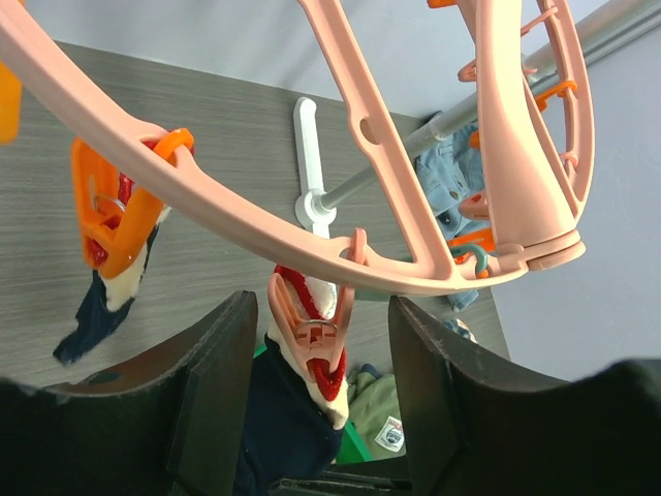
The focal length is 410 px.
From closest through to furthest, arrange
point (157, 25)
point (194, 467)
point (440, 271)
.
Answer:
point (194, 467)
point (440, 271)
point (157, 25)

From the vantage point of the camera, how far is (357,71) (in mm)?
149

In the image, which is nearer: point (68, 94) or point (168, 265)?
point (68, 94)

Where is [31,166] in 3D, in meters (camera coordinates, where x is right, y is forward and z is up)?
(-0.308, 0.411, 0.085)

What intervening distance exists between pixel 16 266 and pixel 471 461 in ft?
1.486

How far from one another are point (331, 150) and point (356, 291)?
0.576 m

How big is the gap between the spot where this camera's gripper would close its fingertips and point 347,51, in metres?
0.093

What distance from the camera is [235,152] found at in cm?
56.6

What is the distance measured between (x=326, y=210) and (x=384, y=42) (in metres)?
0.266

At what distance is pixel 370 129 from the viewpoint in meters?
0.150

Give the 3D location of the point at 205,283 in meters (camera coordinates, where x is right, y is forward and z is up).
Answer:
(-0.153, 0.489, -0.040)

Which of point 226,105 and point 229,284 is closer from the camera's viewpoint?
point 229,284

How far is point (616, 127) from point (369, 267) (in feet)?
2.624

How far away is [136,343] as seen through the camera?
0.426 meters

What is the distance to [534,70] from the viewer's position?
32.7cm

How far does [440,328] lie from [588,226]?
79.3 centimetres

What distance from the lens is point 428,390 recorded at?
0.084 meters

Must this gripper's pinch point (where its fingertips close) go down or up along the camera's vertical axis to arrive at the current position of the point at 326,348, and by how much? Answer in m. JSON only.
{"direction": "down", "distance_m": 0.021}

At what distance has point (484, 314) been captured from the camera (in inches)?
32.38

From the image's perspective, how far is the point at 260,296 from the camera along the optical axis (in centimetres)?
53.0

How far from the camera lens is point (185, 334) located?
0.325 feet

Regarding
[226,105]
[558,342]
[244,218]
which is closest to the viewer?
[244,218]

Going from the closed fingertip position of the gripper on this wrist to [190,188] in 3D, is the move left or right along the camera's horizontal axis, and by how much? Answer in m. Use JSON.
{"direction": "left", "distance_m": 0.033}

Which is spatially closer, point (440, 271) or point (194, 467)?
point (194, 467)

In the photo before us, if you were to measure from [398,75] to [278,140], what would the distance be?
9.75 inches

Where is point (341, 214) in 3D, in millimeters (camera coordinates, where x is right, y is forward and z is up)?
(16, 656, 58)

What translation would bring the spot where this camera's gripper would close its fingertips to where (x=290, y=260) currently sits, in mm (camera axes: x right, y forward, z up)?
(-8, -31, 15)
